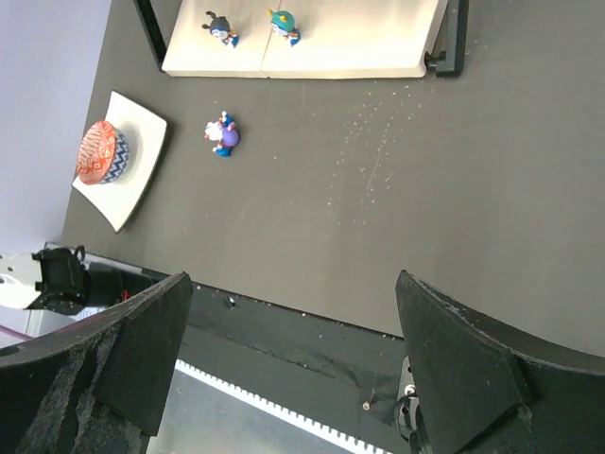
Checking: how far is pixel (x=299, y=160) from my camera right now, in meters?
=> Roughly 0.488 meters
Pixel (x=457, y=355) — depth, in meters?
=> Roughly 0.093 meters
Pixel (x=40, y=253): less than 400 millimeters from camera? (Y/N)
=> N
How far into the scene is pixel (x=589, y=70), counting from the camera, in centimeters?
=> Roughly 33.2 centimeters
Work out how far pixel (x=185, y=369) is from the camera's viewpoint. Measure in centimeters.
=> Roughly 53.6 centimeters
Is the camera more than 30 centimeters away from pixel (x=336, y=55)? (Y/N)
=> Y
